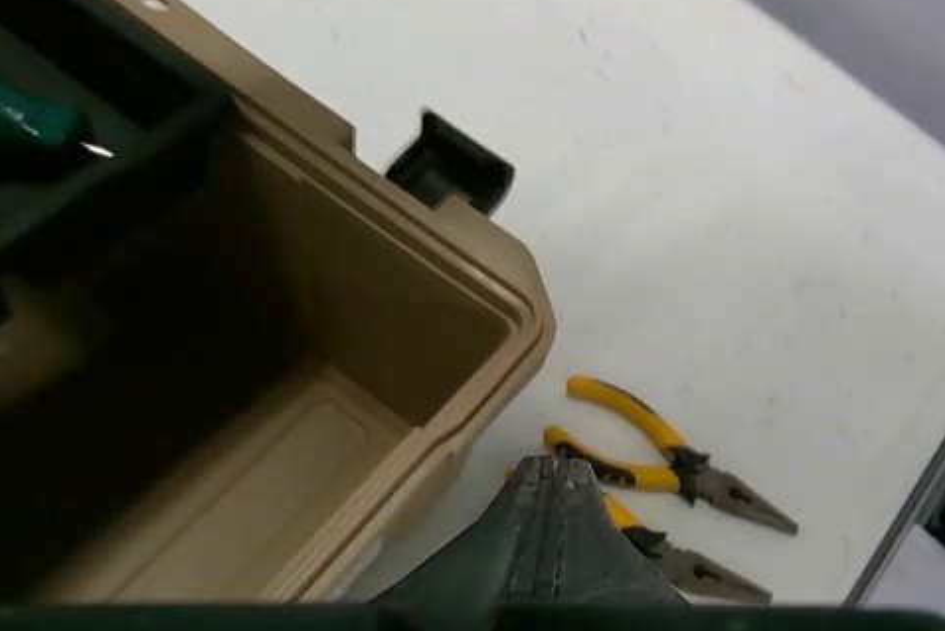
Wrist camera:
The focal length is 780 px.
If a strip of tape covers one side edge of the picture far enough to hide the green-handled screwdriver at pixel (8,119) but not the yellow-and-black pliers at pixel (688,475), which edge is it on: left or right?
Left.

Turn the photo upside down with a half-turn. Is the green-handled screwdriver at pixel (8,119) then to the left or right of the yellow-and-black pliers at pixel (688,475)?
Right.

